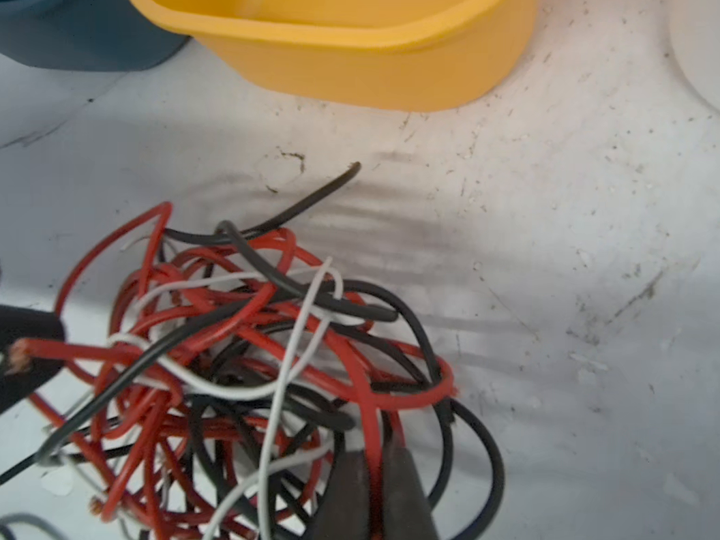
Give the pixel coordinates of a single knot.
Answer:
(264, 381)

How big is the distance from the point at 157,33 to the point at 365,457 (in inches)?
8.27

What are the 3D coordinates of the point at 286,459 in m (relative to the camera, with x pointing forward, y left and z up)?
(0.134, 0.020, -0.048)

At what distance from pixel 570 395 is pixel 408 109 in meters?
0.109

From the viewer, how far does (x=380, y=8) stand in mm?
195

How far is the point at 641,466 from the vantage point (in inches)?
5.59

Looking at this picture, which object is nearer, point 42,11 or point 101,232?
point 42,11

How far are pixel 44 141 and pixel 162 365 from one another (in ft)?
0.655

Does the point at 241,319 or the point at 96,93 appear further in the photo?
the point at 96,93

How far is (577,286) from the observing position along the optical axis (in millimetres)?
155

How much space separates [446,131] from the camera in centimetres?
17.9

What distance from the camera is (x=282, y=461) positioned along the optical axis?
13.3 centimetres

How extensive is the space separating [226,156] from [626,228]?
16.8 centimetres

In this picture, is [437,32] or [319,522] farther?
[437,32]

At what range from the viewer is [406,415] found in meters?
0.166

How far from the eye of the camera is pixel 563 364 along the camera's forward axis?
153 millimetres

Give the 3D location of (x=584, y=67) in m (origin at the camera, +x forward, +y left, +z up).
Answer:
(0.164, -0.085, 0.072)

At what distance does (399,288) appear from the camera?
175 mm
